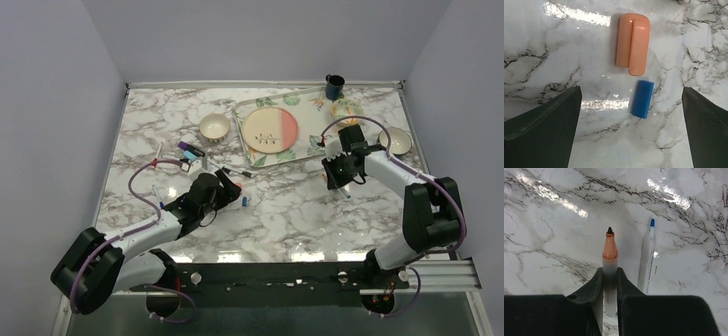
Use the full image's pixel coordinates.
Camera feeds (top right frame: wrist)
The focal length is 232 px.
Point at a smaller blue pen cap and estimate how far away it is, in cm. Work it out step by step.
Location: (641, 98)
Endpoints: (637, 117), (645, 80)
Size in pixels = sqrt((645 - 637)^2 + (117 - 80)^2) = 38 px
True size: about 3.1 cm
Distance from the camera = focal length * true size / size in pixels = 232 * 3.1 / 38 = 18.9 cm
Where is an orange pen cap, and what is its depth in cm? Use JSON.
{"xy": [632, 44], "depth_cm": 16.5}
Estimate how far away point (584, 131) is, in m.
0.171
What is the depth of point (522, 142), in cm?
7.8
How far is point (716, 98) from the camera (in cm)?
26.3
